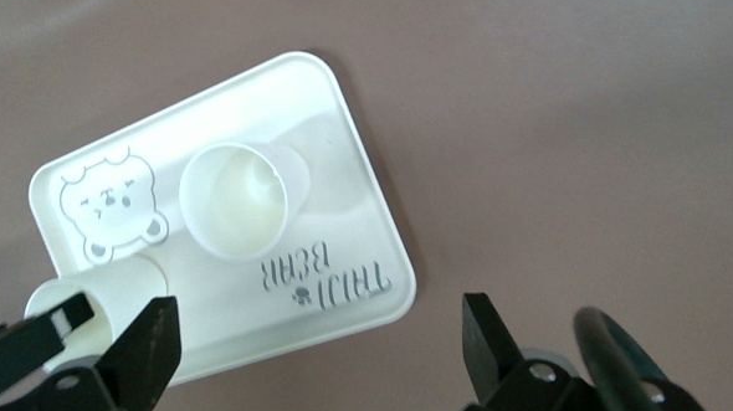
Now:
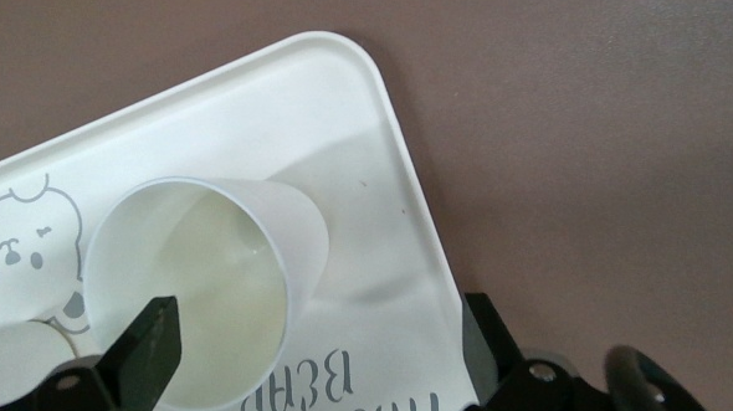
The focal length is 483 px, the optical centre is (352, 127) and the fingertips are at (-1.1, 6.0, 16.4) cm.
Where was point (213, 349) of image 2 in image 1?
[243, 234]
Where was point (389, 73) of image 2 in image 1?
[340, 74]
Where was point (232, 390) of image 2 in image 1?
[255, 249]
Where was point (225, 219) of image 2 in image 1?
[247, 166]
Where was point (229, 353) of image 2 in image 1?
[256, 236]
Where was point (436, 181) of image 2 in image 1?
[372, 139]
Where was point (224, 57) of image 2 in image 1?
[237, 68]
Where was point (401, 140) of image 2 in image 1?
[349, 117]
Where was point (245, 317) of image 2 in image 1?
[263, 221]
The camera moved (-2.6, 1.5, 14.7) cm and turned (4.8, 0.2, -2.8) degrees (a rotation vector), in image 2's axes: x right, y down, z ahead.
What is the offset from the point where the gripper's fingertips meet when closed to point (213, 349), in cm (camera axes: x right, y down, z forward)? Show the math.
Same point in image 1: (243, 234)
Lens distortion: small
With the camera's turn undone = (243, 234) rotated by (-4.8, -0.2, 2.8) degrees = (233, 272)
Disparity in y = 272 - 349 = -77 px
Pixels from centre = 272 - 127 = 145 px
Depth = (focal length · move down - pixels from centre · move ahead) / disparity = (483 · 1.5 - 145 · 14.7) / (-77) = (724.5 - 2131.5) / (-77) = -1407 / (-77) = 18.3 cm
Right of the camera = (x - centre x) · depth / focal length = (213 - 352) · 18.3 / 483 = -5.3 cm
Down from the camera = (y - centre y) · depth / focal length = (349 - 127) · 18.3 / 483 = 8.4 cm
From the fingertips = (right, down, depth) - fingertips = (-5.3, 8.4, 18.3) - (-1.1, 6.0, 16.4) = (-4.2, 2.4, 1.9) cm
If I closed now, would that point be between the fingertips? no
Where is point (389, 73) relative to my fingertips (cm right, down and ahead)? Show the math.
Same point in image 1: (340, 74)
Lens distortion: small
With the camera's turn undone = (340, 74) rotated by (-4.8, -0.2, 2.8) degrees = (340, 114)
Disparity in x = 340 - 389 = -49 px
Pixels from centre = 340 - 352 = -12 px
Depth = (focal length · move right - pixels from centre · move ahead) / disparity = (483 · (-2.6) - (-12) · 14.7) / (-49) = (-1255.8 - (-176.4)) / (-49) = -1079.4 / (-49) = 22.0 cm
Right of the camera = (x - centre x) · depth / focal length = (389 - 352) · 22.0 / 483 = 1.7 cm
Down from the camera = (y - centre y) · depth / focal length = (73 - 127) · 22.0 / 483 = -2.5 cm
From the fingertips = (right, down, depth) - fingertips = (1.7, -2.5, 22.0) - (-1.1, 6.0, 16.4) = (2.8, -8.5, 5.6) cm
If I closed now, would that point be between the fingertips? no
